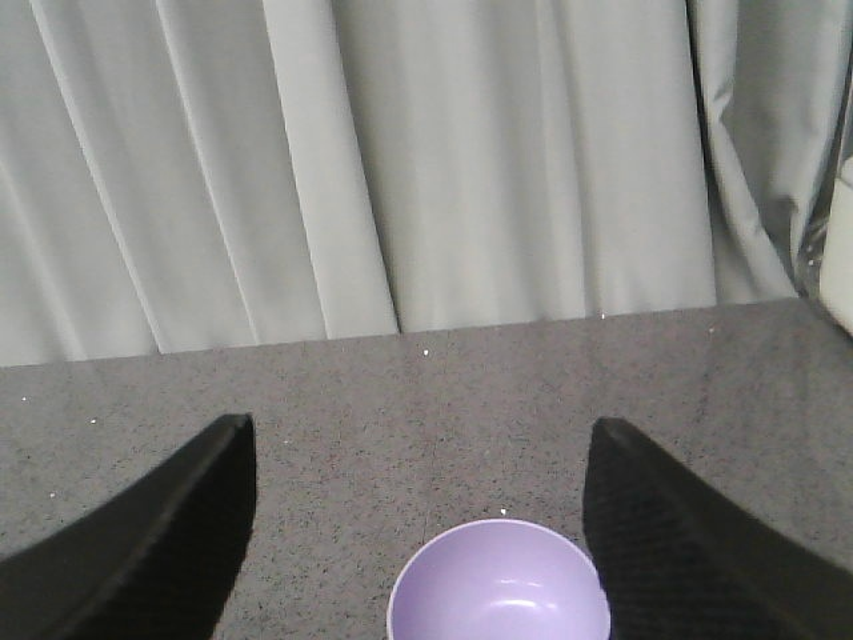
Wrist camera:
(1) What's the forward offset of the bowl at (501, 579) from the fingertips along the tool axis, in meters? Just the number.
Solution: 0.259
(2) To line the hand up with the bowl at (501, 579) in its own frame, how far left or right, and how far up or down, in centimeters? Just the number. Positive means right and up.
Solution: 5.5, -27.9
